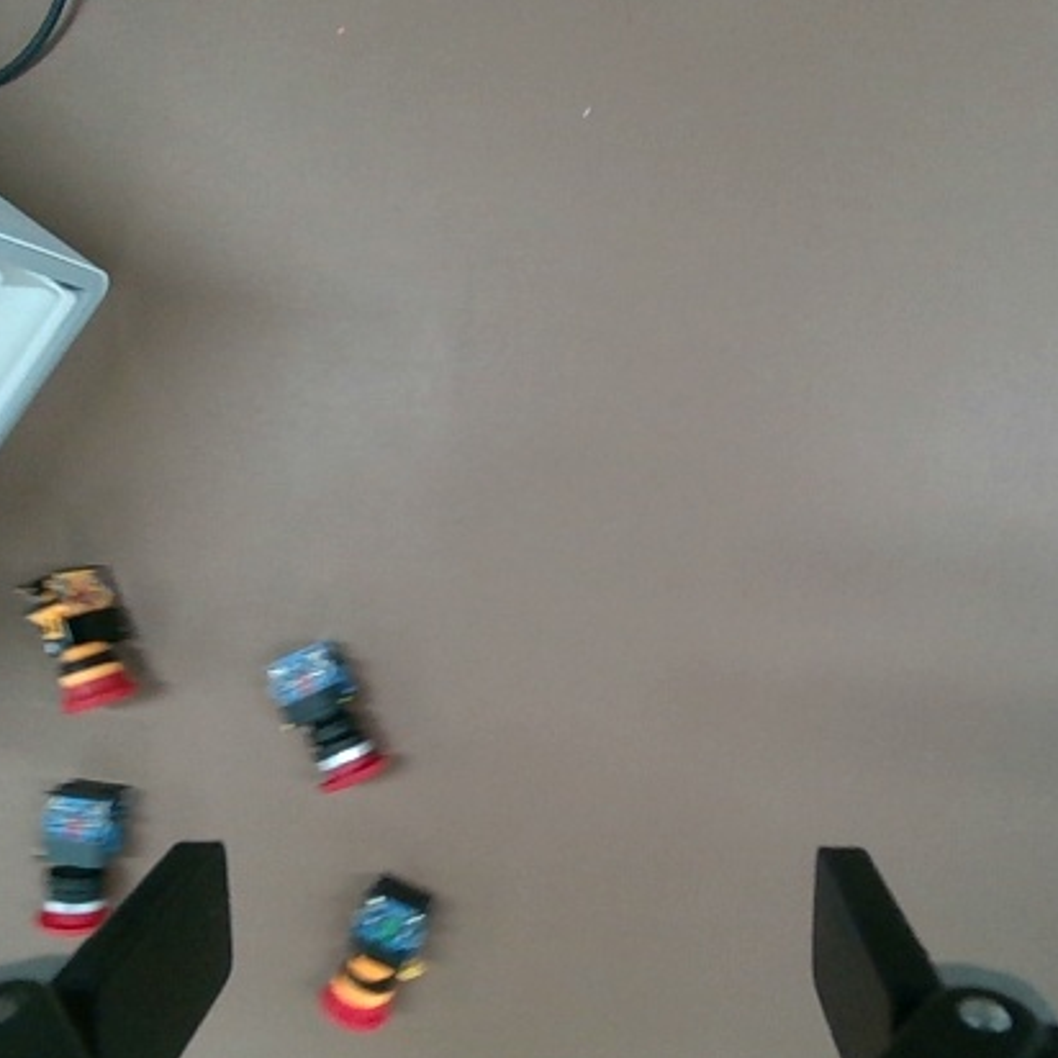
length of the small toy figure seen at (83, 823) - 3 inches
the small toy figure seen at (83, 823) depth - 21 inches
